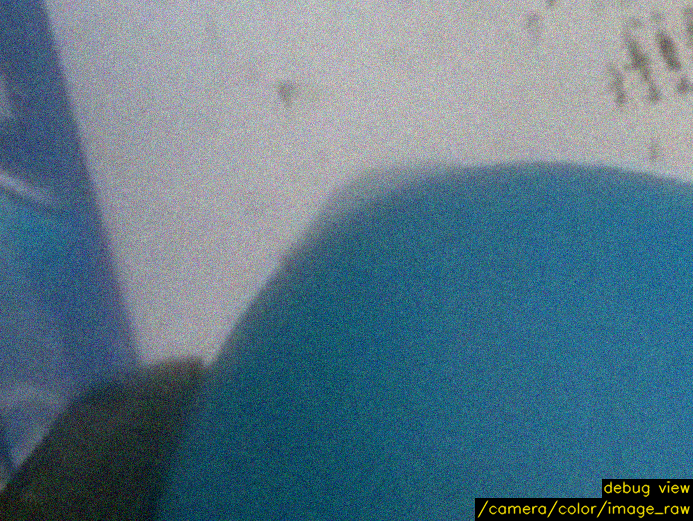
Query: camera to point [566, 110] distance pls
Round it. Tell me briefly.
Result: Somewhere near 0.42 m.
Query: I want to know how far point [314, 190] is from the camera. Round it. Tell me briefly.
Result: It's about 0.42 m away.
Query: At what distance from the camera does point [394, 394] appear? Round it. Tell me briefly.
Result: Close to 0.08 m.
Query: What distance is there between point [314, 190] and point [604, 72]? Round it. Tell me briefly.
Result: My estimate is 0.11 m.
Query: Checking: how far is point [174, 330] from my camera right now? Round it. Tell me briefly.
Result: I'd say 0.42 m.
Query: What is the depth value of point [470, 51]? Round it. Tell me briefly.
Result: About 0.42 m.
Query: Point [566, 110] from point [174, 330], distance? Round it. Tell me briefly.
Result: The distance is about 0.16 m.
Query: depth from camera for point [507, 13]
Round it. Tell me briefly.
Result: It's about 0.42 m away.
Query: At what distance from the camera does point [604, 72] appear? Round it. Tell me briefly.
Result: Roughly 0.42 m from the viewpoint.
